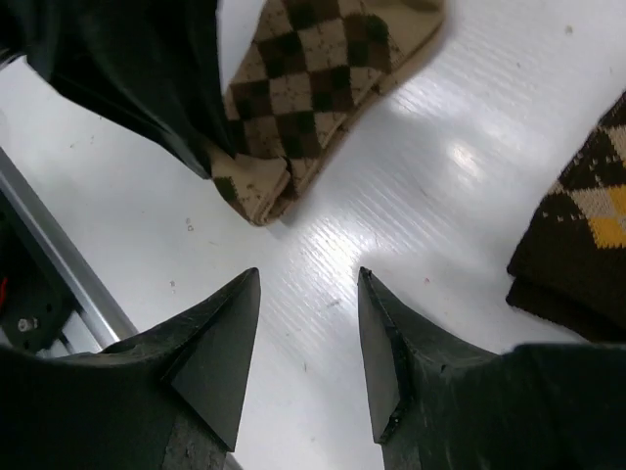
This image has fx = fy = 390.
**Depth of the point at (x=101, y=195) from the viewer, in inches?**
Approx. 11.0 inches.

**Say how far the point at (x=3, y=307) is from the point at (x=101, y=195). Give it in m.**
Approx. 0.134 metres.

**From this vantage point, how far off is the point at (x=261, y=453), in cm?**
Approx. 21.8 centimetres.

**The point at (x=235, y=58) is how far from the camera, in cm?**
Approx. 23.5 centimetres.

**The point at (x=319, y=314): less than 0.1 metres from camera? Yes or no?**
No.

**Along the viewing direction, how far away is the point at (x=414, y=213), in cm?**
Approx. 18.9 centimetres.

